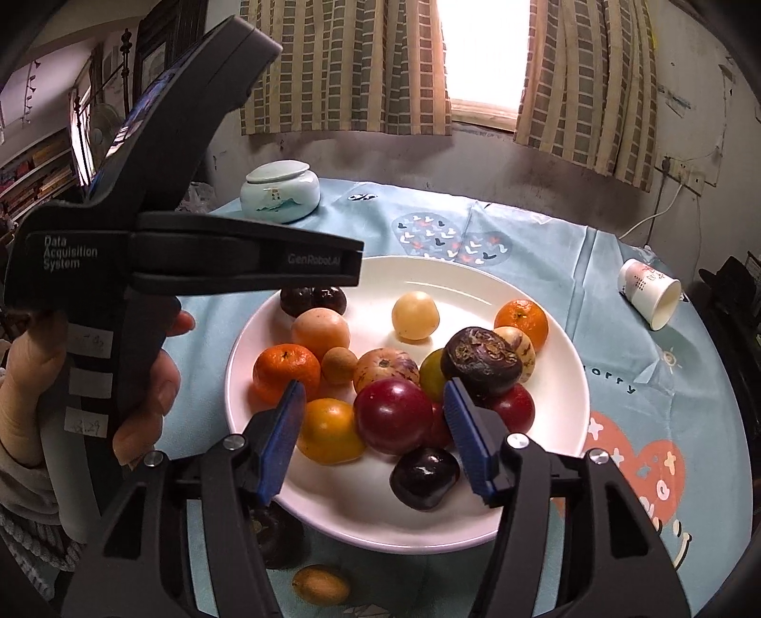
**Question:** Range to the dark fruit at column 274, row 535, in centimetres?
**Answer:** The depth is 10.6 centimetres.

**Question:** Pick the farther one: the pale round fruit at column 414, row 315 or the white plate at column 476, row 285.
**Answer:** Farther: the white plate

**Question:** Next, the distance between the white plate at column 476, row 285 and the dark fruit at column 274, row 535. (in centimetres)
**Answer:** approx 25.7 centimetres

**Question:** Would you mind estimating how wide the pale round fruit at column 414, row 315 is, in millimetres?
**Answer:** Close to 38 millimetres.

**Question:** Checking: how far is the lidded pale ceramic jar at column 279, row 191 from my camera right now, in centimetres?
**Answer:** About 39.8 centimetres from the camera.

